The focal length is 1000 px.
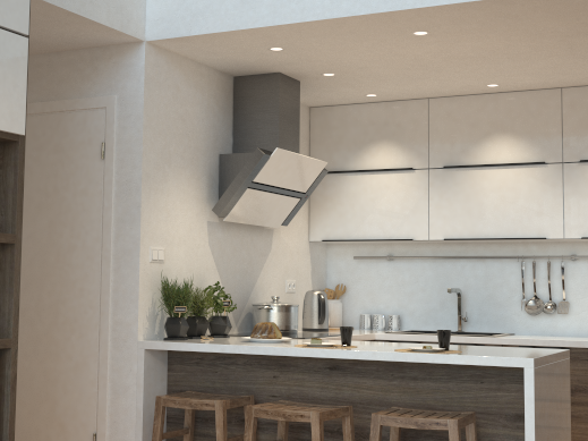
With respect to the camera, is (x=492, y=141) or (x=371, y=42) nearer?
(x=371, y=42)

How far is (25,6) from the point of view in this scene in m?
3.83

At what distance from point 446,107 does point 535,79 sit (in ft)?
2.30

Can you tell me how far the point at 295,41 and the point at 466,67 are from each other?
45.2 inches

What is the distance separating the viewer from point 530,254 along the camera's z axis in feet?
21.9

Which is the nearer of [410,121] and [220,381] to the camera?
[220,381]

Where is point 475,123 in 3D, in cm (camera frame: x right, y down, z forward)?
(117, -63, 656)

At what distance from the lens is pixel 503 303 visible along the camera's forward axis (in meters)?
6.73

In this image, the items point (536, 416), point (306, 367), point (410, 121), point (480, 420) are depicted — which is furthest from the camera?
point (410, 121)

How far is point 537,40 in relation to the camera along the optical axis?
515cm

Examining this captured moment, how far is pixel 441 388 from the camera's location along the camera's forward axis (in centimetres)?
464

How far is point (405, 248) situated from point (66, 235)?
2628 mm

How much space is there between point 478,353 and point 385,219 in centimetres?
232

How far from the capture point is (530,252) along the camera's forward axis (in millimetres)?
6675

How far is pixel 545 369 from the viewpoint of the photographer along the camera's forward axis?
14.6 ft

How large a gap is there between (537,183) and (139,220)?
2.63 metres

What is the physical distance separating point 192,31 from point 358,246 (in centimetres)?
260

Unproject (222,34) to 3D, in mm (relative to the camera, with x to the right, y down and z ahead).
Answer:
(-362, -942, 5052)

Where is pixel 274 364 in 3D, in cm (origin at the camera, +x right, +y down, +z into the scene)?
(-10, 71, 500)

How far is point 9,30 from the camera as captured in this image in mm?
3765

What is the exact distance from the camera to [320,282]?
7.17 metres

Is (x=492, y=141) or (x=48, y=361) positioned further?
(x=492, y=141)

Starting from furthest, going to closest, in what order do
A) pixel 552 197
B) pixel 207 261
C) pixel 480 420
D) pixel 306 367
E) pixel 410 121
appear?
pixel 410 121 > pixel 552 197 > pixel 207 261 > pixel 306 367 > pixel 480 420
